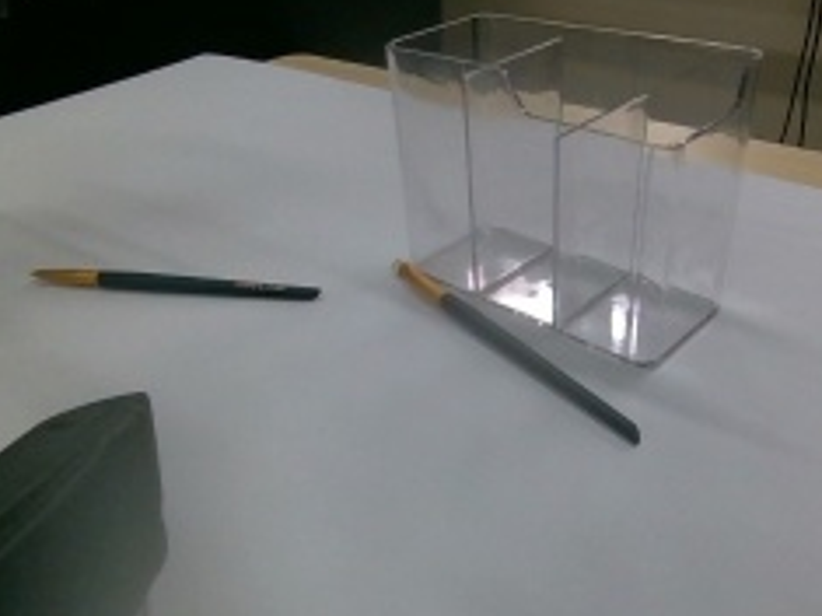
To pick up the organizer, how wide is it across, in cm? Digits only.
12.8
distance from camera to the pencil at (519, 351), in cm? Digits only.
28.8
